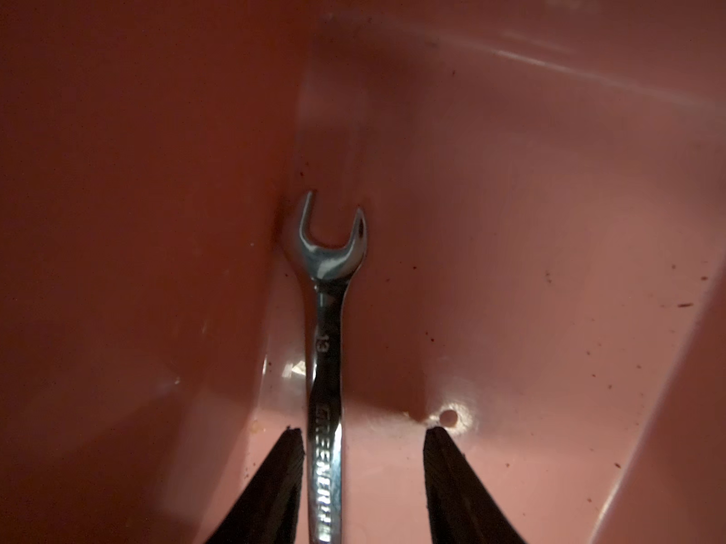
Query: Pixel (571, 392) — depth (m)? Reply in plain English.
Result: The distance from the camera to pixel (571, 392) is 0.103m.
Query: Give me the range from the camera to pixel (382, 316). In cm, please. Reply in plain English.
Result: The camera sees pixel (382, 316) at a depth of 9.9cm.
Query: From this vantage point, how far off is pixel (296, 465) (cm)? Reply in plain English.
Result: Pixel (296, 465) appears at a camera distance of 8.7cm.
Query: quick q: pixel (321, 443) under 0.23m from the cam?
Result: Yes.
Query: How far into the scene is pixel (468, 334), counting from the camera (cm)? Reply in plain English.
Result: Pixel (468, 334) has a depth from the camera of 9.9cm.
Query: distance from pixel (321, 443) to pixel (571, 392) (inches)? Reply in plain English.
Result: Straight-line distance, pixel (321, 443) to pixel (571, 392): 3.4in.
